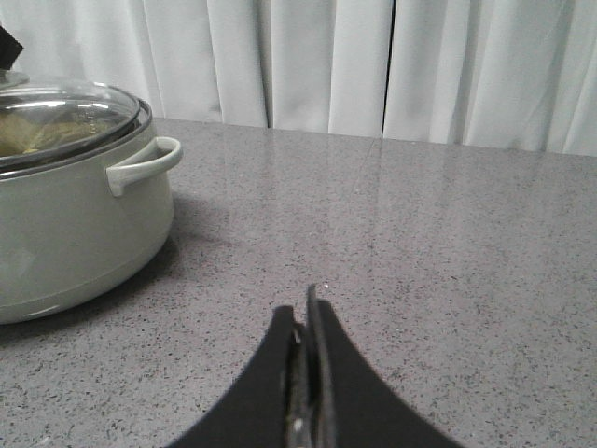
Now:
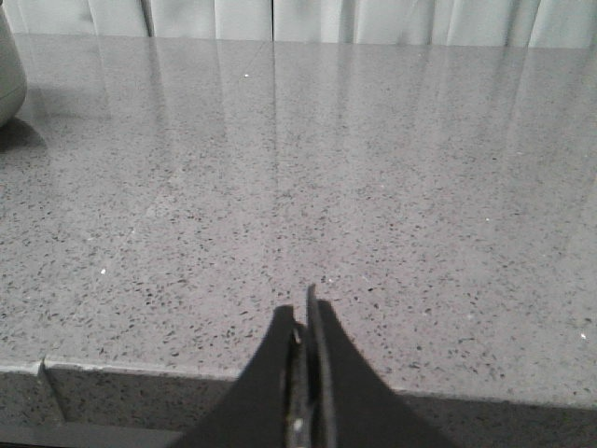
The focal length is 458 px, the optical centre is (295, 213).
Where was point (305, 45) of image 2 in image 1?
[413, 145]
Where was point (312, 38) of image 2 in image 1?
[420, 138]
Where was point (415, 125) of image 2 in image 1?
[527, 280]
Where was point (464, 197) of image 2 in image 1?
[576, 400]
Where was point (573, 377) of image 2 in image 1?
out of view
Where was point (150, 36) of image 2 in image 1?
[269, 127]
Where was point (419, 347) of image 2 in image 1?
out of view
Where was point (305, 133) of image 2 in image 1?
[413, 282]
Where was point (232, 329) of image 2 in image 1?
out of view
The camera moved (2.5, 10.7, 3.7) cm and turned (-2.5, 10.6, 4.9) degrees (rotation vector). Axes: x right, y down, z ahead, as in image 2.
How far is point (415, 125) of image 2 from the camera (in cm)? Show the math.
Same point in image 1: (527, 280)
Lens distortion: small
Corrected for the turn = (527, 280) rotated by (2.5, -10.6, -4.9) degrees = (432, 241)
Shift in y = 241 - 125 = 116 px
Pixels from centre = 241 - 213 = 28 px
Depth = (focal length · move down - pixels from centre · move ahead) / shift = (458 · 10.7 - 28 · 3.7) / 116 = (4900.6 - 103.6) / 116 = 4797 / 116 = 41.4 cm
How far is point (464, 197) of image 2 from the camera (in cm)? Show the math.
Same point in image 1: (576, 400)
Lens distortion: small
Corrected for the turn = (576, 400) rotated by (2.5, -10.6, -4.9) degrees = (479, 343)
Shift in y = 343 - 197 = 146 px
Pixels from centre = 343 - 213 = 130 px
Depth = (focal length · move down - pixels from centre · move ahead) / shift = (458 · 10.7 - 130 · 3.7) / 146 = (4900.6 - 481) / 146 = 4419.6 / 146 = 30.3 cm
